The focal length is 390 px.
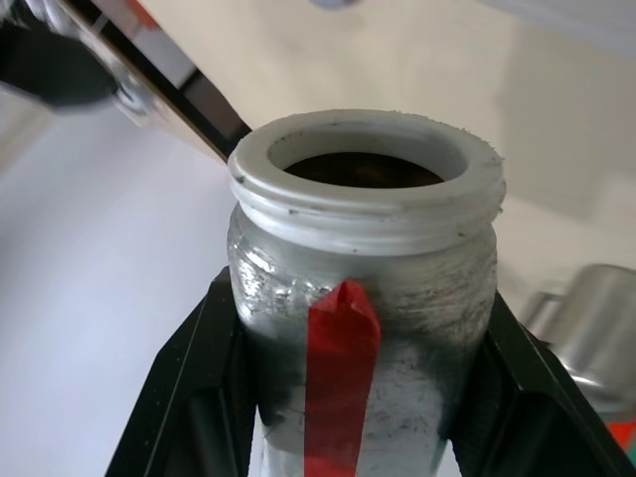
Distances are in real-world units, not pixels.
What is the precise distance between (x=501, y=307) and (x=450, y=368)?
18 mm

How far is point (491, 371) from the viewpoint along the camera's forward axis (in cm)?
6.3

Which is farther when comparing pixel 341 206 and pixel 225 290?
pixel 225 290

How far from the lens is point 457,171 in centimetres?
6.5

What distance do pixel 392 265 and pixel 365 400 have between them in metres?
0.023

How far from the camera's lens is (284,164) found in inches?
2.69

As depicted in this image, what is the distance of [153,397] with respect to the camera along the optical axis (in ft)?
0.190

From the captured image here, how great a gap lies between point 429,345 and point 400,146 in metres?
0.035

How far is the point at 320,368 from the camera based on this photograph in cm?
6.0

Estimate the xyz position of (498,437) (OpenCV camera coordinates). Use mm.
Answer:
(29, 32, 63)

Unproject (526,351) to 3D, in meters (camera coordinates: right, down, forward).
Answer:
(0.034, 0.018, 0.064)

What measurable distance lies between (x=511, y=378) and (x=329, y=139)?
4.9cm

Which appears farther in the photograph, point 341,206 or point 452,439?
point 452,439

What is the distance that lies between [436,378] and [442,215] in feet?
0.089

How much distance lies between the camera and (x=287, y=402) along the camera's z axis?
68mm

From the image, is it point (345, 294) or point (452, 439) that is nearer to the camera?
point (345, 294)

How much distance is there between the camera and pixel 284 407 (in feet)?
0.226

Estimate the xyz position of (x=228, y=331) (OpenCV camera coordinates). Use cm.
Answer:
(-1.5, 1.6, 6.6)

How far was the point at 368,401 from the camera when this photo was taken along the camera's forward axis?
62mm

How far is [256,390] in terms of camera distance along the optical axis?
0.074 metres
